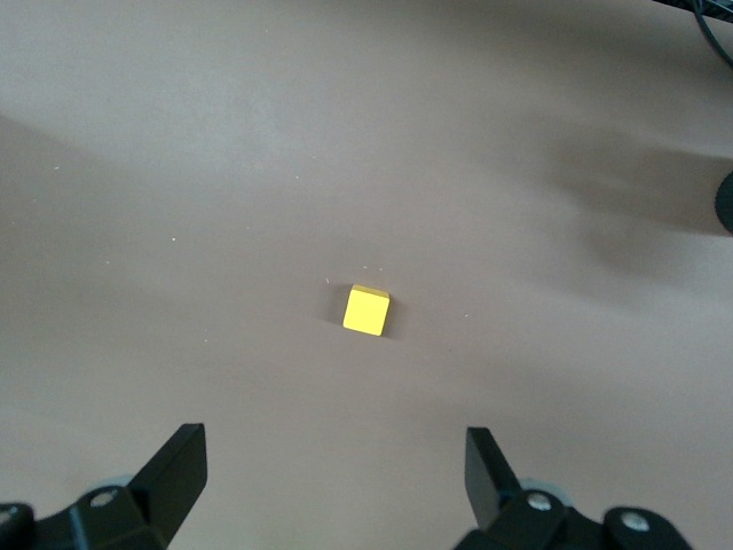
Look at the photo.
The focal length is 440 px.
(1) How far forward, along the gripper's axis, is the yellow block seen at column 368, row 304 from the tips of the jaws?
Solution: approximately 390 mm
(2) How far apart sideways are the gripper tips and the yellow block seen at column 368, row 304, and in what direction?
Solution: 13 mm right
